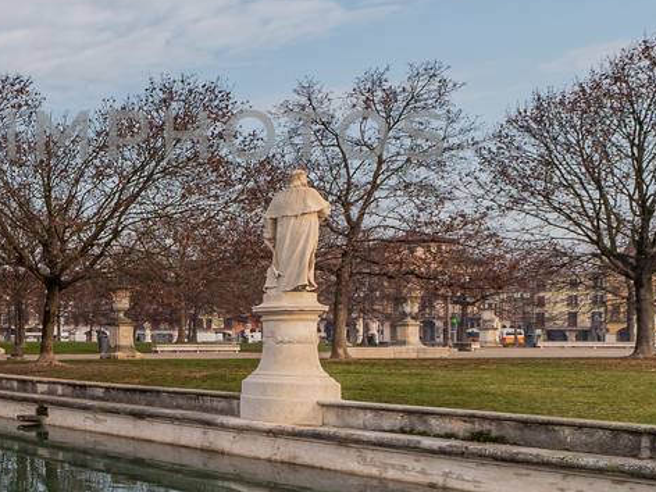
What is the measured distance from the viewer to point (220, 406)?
1659 centimetres

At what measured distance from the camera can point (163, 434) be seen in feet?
54.9

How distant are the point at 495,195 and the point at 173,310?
27.7 m

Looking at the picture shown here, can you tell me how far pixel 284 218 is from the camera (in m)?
14.5

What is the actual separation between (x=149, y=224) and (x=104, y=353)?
10026 millimetres

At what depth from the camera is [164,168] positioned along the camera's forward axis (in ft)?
105

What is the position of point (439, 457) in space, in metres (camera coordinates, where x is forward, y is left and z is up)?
(12.74, -1.22, -2.57)

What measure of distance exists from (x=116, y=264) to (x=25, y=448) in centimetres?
1483

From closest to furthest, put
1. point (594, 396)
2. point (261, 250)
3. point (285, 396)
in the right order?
point (285, 396)
point (594, 396)
point (261, 250)

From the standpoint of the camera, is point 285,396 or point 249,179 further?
point 249,179

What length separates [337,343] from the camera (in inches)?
1325

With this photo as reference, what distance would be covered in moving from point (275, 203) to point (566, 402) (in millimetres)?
6099

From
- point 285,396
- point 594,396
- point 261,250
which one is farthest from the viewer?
point 261,250

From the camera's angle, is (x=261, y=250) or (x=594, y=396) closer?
(x=594, y=396)

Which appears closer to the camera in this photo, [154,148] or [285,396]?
[285,396]

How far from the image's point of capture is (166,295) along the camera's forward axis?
36.6 m

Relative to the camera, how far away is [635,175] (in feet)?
105

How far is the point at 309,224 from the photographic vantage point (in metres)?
14.3

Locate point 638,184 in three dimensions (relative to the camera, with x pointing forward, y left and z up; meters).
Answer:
(31.87, -9.07, 2.06)

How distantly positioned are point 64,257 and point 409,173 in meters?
12.0

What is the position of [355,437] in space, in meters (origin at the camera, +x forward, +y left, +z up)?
(13.73, -0.22, -2.56)

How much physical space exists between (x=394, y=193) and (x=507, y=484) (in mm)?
21696

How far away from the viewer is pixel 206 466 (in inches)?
587
